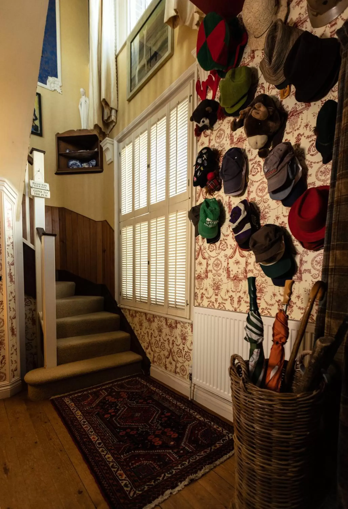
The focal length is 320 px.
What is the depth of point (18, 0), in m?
1.513
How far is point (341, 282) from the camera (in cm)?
128.7
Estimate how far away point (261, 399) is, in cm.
114.1
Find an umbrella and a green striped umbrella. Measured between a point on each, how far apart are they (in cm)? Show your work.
Umbrella: pixel (279, 343), depth: about 125.3 cm
Green striped umbrella: pixel (254, 337), depth: about 127.5 cm
Offset across the image: about 9.2 cm
Depth offset = 127.5 - 125.3 = 2.2 cm
Total distance = sqrt(offset across the image^2 + depth offset^2) = sqrt(9.2^2 + 2.2^2) = 9.5 cm
